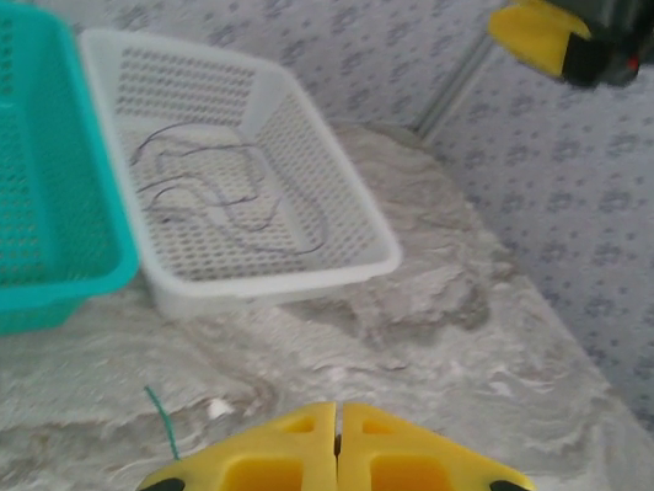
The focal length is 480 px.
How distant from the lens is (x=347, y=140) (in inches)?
32.20

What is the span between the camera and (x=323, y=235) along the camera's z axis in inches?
22.42

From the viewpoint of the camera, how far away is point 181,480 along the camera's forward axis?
6.4 centimetres

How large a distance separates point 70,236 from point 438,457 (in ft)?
1.391

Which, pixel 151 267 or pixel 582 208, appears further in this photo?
pixel 582 208

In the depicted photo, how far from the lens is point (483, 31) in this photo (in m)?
0.864

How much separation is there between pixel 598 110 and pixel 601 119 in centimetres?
1.7

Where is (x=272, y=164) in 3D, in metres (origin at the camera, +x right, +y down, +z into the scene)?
(-0.072, -0.107, 0.642)

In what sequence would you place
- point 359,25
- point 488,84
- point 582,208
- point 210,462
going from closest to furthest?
point 210,462 < point 359,25 < point 582,208 < point 488,84

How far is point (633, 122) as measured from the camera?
0.721 metres

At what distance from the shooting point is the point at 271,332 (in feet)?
1.621

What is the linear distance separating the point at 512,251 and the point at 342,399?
54.7cm

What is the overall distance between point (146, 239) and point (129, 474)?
0.574 ft

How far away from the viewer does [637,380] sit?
0.747 metres

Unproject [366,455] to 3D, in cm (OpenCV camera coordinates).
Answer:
(0.6, 3.1, 7.0)

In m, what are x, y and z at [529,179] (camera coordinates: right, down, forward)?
(0.360, -0.118, 0.856)

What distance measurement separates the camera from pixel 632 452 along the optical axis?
0.634 meters

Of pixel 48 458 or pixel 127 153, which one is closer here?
pixel 48 458

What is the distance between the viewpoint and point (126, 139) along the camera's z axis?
56.6 centimetres

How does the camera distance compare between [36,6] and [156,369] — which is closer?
[156,369]

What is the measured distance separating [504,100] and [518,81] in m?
0.038

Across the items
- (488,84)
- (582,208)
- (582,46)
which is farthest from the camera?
(488,84)

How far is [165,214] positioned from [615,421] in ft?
2.145
